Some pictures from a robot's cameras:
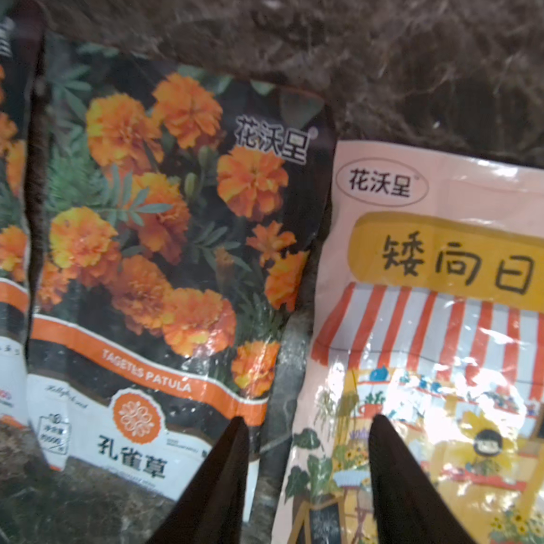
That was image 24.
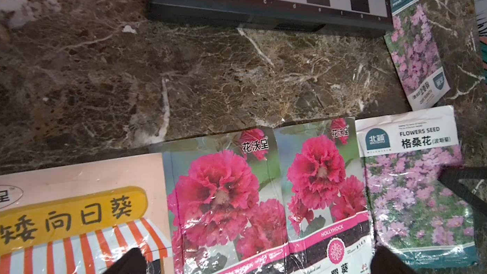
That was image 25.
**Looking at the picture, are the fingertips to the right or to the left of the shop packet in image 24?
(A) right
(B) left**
(B)

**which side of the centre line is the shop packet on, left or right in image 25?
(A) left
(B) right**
(A)

